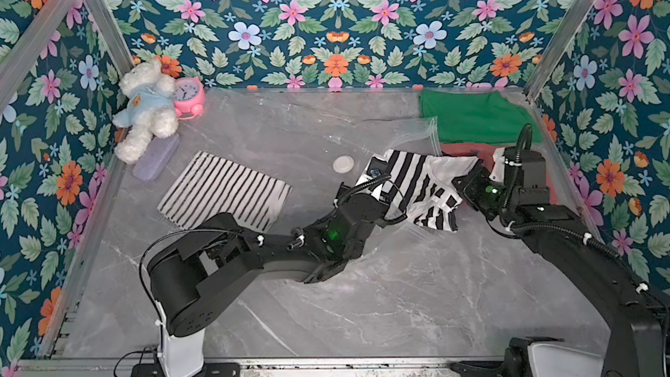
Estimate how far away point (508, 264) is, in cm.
89.8
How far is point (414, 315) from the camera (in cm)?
83.5
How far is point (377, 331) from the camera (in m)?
0.815
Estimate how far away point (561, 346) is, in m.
0.609
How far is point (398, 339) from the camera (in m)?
0.808
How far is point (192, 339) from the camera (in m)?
0.568
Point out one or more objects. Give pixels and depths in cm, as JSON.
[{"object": "pink alarm clock", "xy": [187, 93], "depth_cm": 118.9}, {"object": "lilac pouch", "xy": [161, 150], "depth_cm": 104.7}, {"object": "white teddy bear", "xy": [149, 111], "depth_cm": 107.6}]
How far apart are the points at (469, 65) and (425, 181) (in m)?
0.431
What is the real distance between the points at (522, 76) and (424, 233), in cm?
65.5
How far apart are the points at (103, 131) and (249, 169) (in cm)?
41.5
